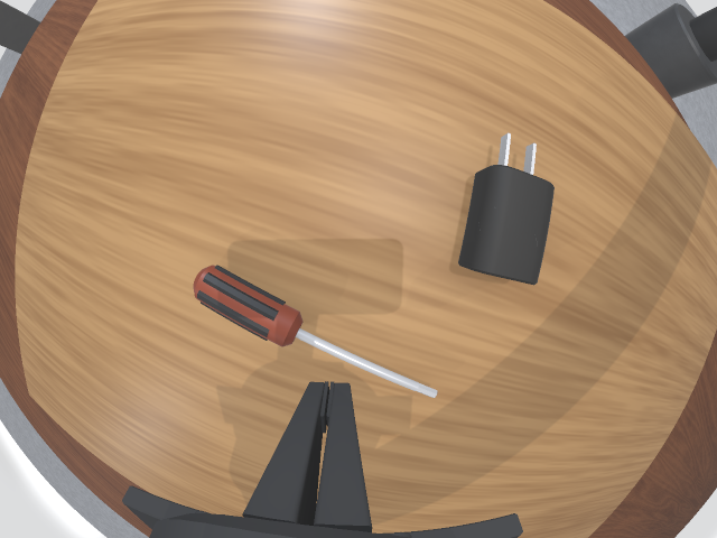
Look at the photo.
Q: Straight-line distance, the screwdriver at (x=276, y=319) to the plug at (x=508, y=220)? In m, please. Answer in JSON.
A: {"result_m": 0.093}
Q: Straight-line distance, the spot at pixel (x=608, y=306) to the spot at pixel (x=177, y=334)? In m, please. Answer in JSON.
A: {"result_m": 0.235}
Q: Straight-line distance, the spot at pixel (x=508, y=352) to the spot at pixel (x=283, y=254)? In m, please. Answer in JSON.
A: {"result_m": 0.115}
